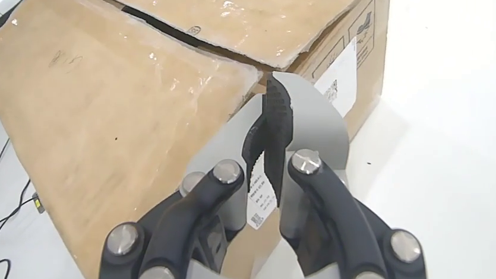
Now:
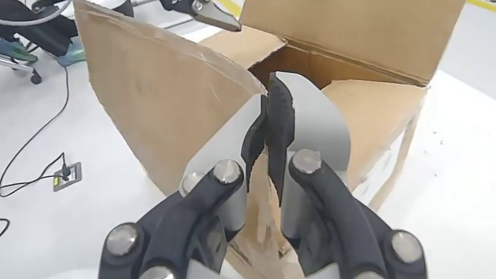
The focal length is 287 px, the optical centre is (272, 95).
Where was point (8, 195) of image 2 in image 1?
out of view
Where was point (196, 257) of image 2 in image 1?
on the gripper
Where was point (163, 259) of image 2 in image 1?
on the gripper
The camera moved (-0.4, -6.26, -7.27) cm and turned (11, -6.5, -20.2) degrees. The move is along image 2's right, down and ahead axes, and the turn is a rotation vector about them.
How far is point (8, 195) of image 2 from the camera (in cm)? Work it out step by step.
In image 1: out of view, so can't triangulate
Estimated depth ≈ 118.3 cm
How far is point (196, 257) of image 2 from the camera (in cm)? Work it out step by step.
In image 1: it moves with the camera, so can't triangulate
Estimated depth ≈ 6.8 cm
